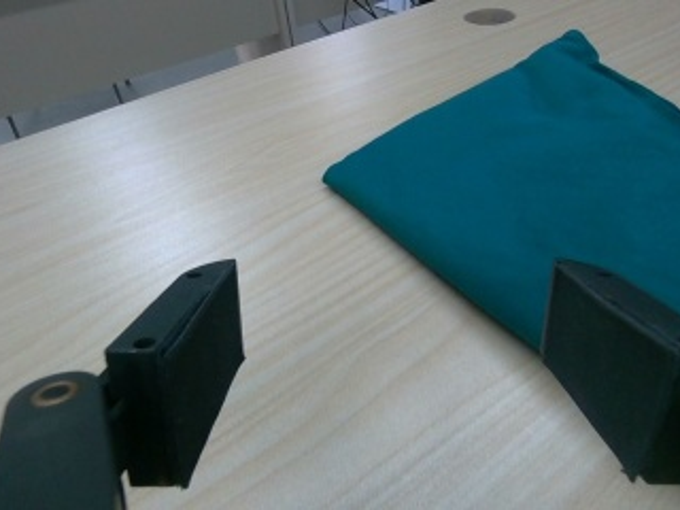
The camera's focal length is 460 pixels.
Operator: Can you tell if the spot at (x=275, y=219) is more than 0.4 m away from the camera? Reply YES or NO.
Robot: NO.
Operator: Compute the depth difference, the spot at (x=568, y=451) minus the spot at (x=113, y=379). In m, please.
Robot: 0.075 m.
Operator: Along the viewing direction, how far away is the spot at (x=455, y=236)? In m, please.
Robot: 0.204 m.
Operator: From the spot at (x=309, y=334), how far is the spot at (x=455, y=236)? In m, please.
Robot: 0.077 m.
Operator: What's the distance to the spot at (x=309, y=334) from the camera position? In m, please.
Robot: 0.191 m.
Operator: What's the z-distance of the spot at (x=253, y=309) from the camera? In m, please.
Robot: 0.205 m.
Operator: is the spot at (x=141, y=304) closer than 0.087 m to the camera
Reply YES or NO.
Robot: NO.
